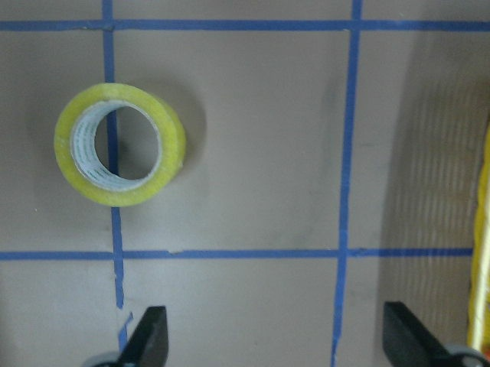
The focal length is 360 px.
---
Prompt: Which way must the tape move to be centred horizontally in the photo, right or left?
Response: right

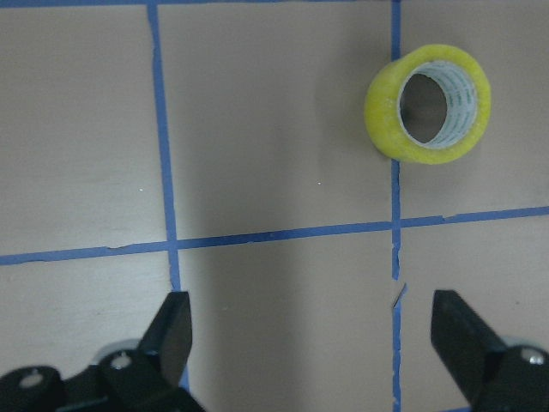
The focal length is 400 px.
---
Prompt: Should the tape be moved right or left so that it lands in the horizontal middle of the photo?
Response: left

